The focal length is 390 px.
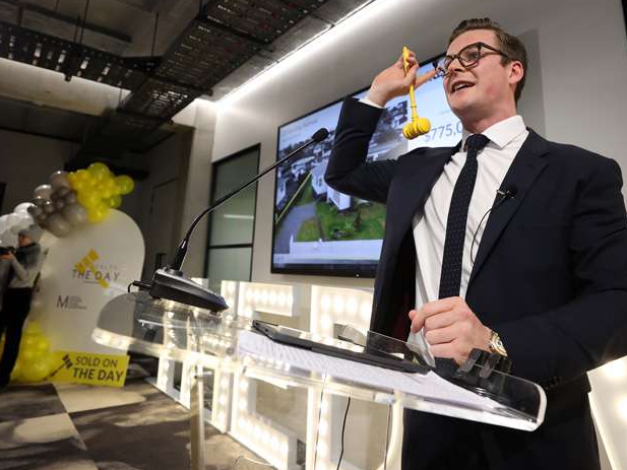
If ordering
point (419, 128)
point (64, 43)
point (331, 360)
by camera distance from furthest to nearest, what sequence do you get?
point (64, 43) → point (419, 128) → point (331, 360)

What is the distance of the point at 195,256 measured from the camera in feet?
17.5

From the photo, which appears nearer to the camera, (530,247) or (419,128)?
(530,247)

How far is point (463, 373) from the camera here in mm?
561

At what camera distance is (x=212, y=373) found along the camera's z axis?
4021 millimetres

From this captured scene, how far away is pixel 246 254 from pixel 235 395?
1872mm

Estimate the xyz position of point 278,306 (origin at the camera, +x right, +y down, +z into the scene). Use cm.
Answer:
(-23, 48, 266)

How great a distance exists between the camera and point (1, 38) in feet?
11.7

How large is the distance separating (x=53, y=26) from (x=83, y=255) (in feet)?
7.87

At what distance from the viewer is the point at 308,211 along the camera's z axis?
11.5ft

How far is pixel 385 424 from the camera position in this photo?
2.07m

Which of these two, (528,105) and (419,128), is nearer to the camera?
(419,128)

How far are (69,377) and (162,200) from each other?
3.82m

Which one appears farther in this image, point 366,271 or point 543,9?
point 366,271

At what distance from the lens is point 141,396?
12.6ft

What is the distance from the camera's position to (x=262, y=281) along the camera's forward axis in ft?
13.3

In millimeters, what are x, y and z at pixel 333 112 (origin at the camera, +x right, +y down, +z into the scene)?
(179, -1070, 3429)

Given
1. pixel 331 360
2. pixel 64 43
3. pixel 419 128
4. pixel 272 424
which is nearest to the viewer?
pixel 331 360

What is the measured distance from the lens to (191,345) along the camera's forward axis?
577 millimetres

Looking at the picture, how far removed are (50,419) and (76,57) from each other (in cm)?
325

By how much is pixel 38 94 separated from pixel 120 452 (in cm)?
448

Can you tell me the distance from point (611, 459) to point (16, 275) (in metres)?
4.61

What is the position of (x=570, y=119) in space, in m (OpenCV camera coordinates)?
(1.33, -0.60, 2.00)
